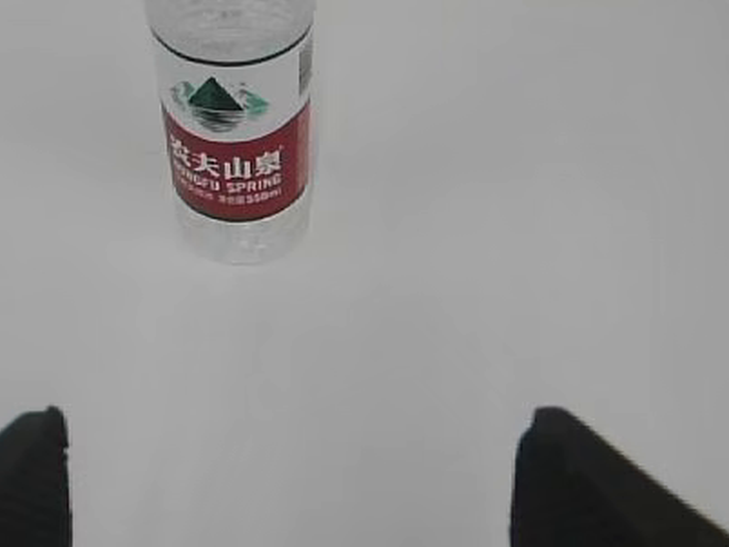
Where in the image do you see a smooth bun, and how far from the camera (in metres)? smooth bun not visible
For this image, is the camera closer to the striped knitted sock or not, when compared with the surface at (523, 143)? not found
